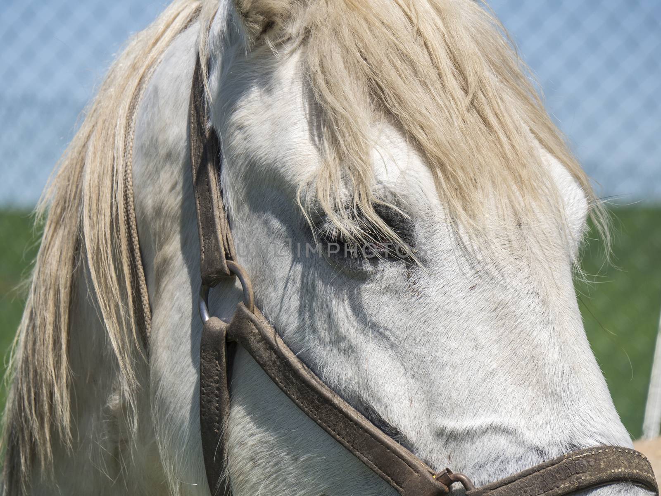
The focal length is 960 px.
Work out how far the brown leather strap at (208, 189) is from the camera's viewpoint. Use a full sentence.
Measured from the camera, the brown leather strap at (208, 189) is 79 cm away.

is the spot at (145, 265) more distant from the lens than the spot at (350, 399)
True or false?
true

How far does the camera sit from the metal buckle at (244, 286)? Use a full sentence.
From where the picture was taken, the metal buckle at (244, 286) is about 75 cm away.

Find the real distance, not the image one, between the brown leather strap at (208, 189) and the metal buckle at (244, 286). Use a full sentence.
A string stretched from the brown leather strap at (208, 189) to the metal buckle at (244, 286) would measure 9 cm.

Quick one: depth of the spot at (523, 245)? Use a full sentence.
The z-distance from the camera to the spot at (523, 245) is 70 cm.

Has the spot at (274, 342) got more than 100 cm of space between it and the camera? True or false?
false

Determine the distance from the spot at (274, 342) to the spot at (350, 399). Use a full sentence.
Taking depth into account, the spot at (274, 342) and the spot at (350, 399) are 7 cm apart.

